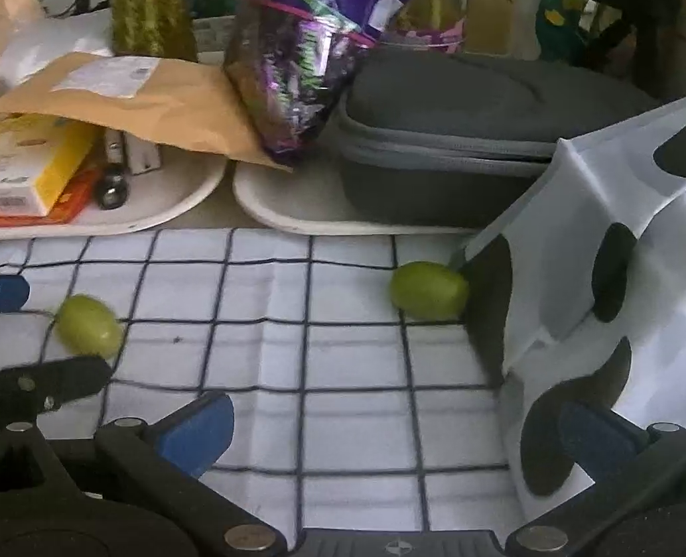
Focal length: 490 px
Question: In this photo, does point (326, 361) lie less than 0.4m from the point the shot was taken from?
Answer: Yep.

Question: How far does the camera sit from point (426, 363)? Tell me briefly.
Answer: Estimated at 0.223m.

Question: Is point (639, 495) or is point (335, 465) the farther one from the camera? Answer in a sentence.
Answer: Point (335, 465), it's more distant.

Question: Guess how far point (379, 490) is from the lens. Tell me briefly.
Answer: 0.179m from the camera.

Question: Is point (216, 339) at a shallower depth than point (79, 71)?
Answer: Yep.

